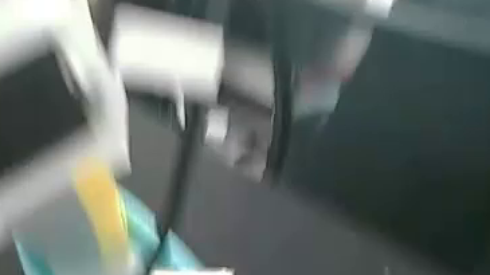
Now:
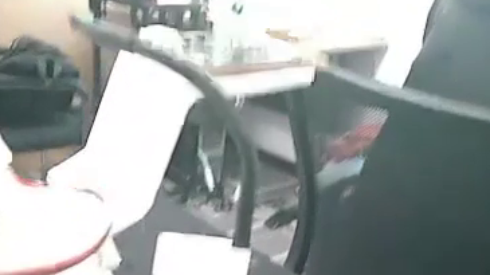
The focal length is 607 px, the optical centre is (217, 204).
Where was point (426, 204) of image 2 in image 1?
[402, 132]
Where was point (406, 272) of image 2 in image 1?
[377, 201]
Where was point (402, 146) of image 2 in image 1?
[382, 72]
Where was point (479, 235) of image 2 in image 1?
[453, 164]
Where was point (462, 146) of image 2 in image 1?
[443, 72]
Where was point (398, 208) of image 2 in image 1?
[373, 136]
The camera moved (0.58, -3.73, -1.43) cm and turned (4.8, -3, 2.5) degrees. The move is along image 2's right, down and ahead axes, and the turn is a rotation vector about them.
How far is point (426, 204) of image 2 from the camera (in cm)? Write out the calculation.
Same point in image 1: (402, 132)
Lens distortion: small
With the camera's turn undone = (402, 132) rotated by (-4.8, 3, -2.5) degrees = (434, 174)
Shift in y = 174 − 204 = -30 px
Pixels from centre = 174 − 204 = -30 px
Depth = (focal length × move down − pixels from centre × move ahead) ÷ shift = (607 × (-3.73) − (-30) × (-1.43)) ÷ (-30) = (-2264.11 − 42.9) ÷ (-30) = -2307.01 ÷ (-30) = 76.9 cm
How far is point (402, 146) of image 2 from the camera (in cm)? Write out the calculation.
Same point in image 1: (382, 72)
Lens distortion: small
With the camera's turn undone = (382, 72) rotated by (-4.8, 3, -2.5) degrees = (409, 115)
Shift in y = 115 − 146 = -31 px
Pixels from centre = 115 − 204 = -89 px
Depth = (focal length × move down − pixels from centre × move ahead) ÷ shift = (607 × (-3.73) − (-89) × (-1.43)) ÷ (-31) = (-2264.11 − 127.27) ÷ (-31) = -2391.38 ÷ (-31) = 77.1 cm
